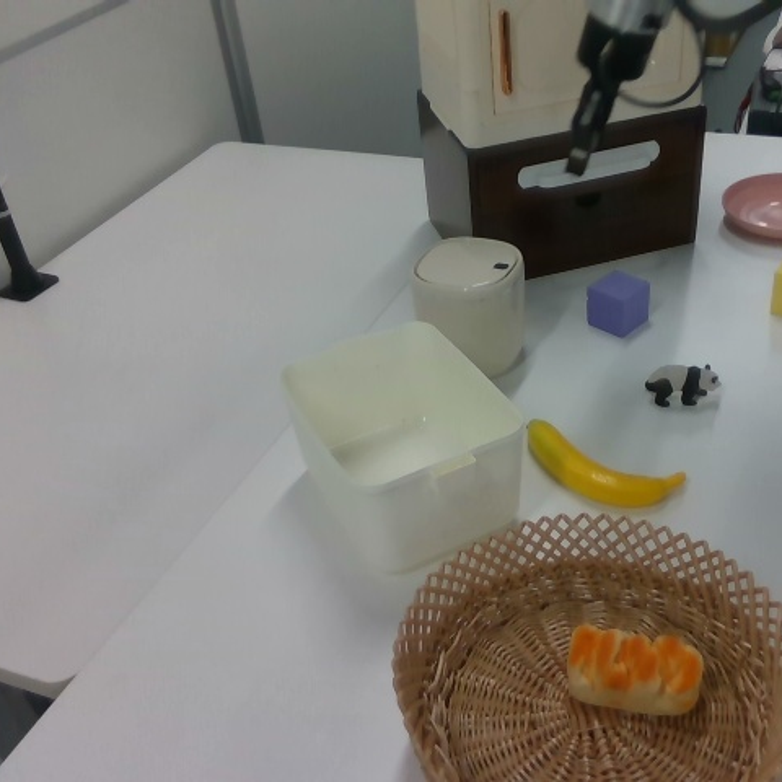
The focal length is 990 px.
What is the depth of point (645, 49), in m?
1.00
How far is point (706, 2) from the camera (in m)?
0.84
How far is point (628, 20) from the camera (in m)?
0.96
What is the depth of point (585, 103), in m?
1.03
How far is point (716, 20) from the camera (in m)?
0.85
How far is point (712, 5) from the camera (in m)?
0.84
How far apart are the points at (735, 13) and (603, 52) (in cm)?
18.0
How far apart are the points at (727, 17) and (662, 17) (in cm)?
13.6
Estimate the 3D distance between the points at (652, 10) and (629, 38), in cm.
3.9
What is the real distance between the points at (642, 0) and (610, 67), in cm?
7.5
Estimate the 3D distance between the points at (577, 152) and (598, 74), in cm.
10.5
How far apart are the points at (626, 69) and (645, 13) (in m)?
0.06
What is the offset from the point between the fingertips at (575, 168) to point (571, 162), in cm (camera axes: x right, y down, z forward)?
-0.7, -0.3, -1.9
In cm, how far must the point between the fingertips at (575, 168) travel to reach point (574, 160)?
2.3
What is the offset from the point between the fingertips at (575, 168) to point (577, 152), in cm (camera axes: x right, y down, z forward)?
-0.1, -1.1, -2.9
